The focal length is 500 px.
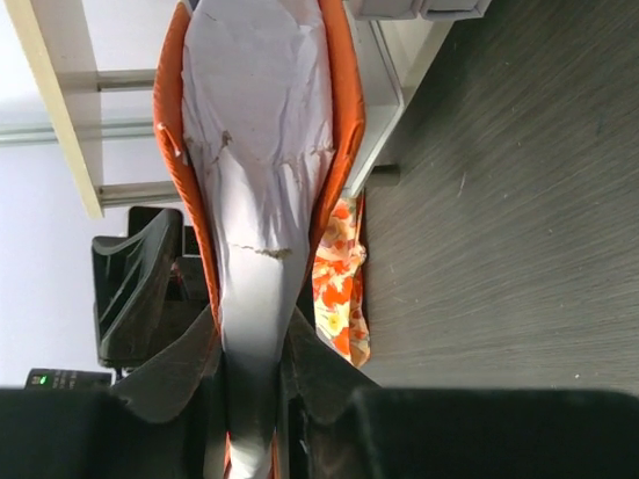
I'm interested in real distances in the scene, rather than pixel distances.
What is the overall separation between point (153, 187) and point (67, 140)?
0.443 ft

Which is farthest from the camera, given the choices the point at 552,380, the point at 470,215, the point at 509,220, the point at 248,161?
the point at 470,215

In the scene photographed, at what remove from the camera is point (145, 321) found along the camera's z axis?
22.5cm

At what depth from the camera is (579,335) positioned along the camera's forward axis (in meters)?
0.356

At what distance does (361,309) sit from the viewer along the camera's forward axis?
0.721 metres

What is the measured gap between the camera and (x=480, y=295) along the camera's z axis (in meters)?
0.459

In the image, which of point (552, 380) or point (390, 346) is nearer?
point (552, 380)

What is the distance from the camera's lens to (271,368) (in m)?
0.104

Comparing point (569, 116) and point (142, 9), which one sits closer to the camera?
point (569, 116)

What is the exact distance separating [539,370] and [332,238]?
1.257 feet

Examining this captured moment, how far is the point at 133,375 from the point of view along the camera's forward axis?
0.279ft

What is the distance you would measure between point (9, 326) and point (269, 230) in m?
0.869

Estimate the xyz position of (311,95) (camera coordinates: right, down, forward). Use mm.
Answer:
(-2, -27, 96)

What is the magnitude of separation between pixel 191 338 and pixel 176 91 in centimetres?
5.1

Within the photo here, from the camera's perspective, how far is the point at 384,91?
0.431 metres

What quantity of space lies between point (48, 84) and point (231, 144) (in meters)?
0.307

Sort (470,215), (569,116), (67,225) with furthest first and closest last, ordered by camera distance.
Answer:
(67,225)
(470,215)
(569,116)

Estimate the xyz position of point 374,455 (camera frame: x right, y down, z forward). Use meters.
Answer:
(0.004, 0.015, 0.034)

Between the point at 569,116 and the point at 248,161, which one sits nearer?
the point at 248,161

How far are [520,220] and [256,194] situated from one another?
35.3 centimetres

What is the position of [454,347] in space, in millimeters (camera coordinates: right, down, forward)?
(130, 106, 508)

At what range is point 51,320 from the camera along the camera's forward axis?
797mm

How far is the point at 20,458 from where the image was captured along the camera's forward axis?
0.029 m
